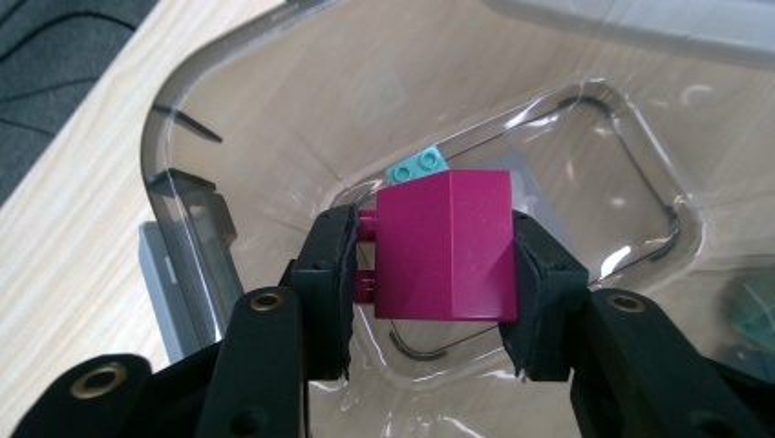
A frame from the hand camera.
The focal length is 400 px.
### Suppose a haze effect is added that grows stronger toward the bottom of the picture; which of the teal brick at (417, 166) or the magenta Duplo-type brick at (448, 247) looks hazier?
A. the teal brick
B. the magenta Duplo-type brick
B

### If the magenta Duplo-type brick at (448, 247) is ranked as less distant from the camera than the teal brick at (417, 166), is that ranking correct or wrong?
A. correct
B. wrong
A

